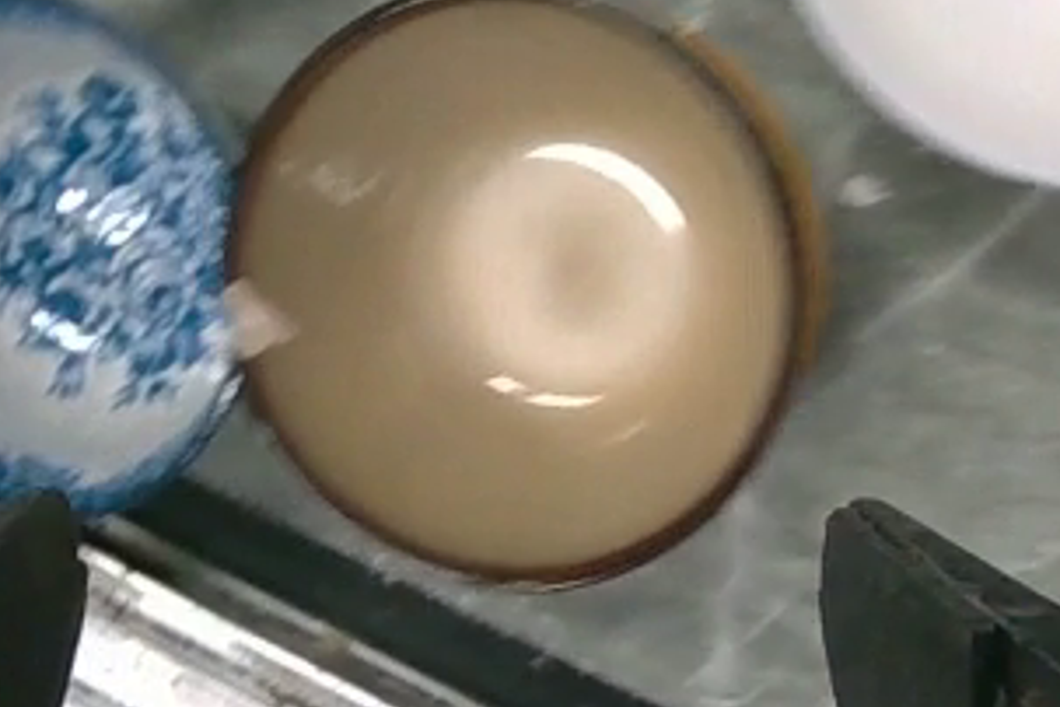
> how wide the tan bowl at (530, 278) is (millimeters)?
About 110 millimeters
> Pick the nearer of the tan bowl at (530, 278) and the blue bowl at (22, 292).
The tan bowl
